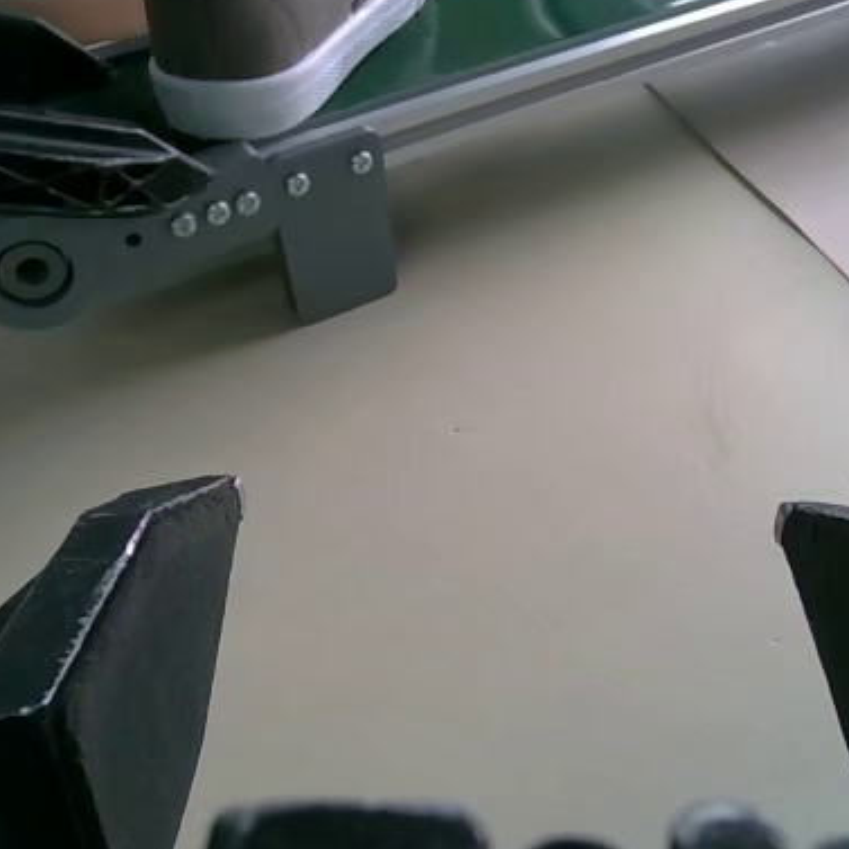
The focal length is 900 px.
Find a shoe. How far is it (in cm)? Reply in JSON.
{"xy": [262, 19], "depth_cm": 26.0}
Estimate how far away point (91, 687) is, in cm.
6.2
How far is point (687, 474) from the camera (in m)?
0.280
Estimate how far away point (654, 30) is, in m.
0.335
